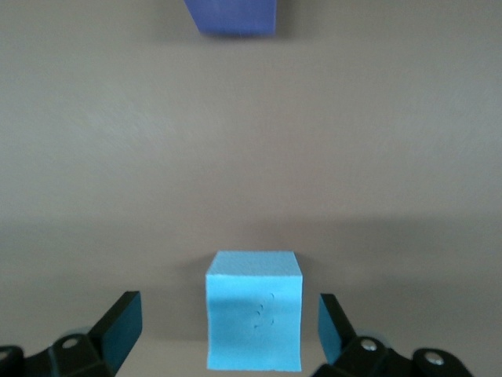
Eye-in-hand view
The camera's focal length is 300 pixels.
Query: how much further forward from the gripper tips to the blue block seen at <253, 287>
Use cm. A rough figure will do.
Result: 2 cm forward.
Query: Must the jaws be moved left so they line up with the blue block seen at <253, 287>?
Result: No
